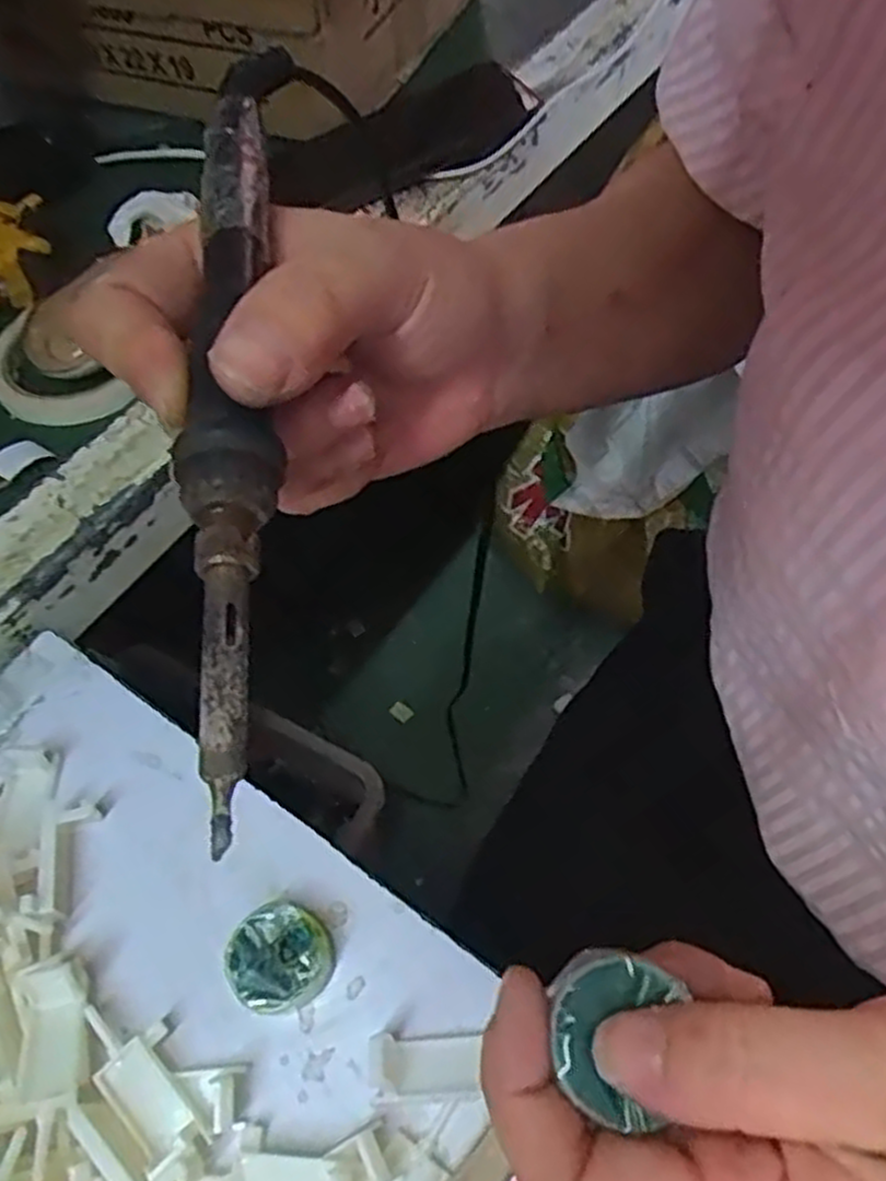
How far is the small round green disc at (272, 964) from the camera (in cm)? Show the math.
Edges: (279, 900), (279, 1014)
True span across the line of sight ≈ 3.9 cm
Apparent span = 1014 − 900 = 114 px
Focal length ≈ 840 px
Depth = focal length × true span / apparent span = 840 × 3.9 / 114 = 28.7 cm
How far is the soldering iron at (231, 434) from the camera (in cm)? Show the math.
Edges: (236, 66), (221, 858)
True span across the line of sight ≈ 17.2 cm
Apparent span = √((236 − 221)² + (858 − 66)²) = 792 px
Depth = focal length × true span / apparent span = 840 × 17.2 / 792 = 18.2 cm
